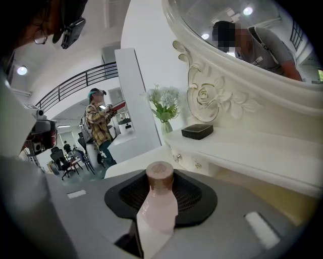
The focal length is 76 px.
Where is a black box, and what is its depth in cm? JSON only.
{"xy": [198, 132], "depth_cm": 16.7}
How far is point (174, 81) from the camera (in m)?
0.289
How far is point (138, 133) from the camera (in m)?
0.892
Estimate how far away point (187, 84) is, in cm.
23.3
